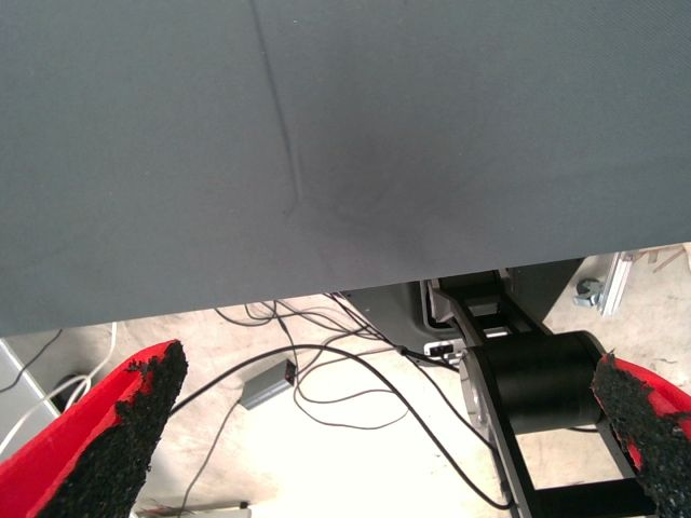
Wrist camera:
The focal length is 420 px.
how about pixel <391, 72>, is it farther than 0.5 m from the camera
No.
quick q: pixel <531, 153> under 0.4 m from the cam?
Yes.
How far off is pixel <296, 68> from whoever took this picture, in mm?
220 mm.
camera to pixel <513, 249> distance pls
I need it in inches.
11.0 in.
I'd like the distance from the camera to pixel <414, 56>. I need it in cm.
21.8 cm.
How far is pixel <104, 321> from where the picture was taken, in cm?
30.6 cm.
